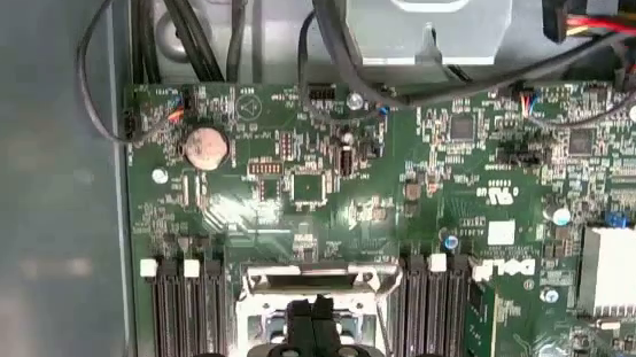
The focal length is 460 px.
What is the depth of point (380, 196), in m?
0.221
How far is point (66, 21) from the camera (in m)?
0.166
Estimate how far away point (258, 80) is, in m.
0.228
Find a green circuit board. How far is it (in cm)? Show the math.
Location: (463, 170)
Edges: (131, 228), (583, 238)
Apparent size = sqrt((583 - 131)^2 + (238 - 228)^2) = 452 px
True size ≈ 22.4 cm
Depth = focal length * true size / apparent size = 460 * 22.4 / 452 = 22.8 cm
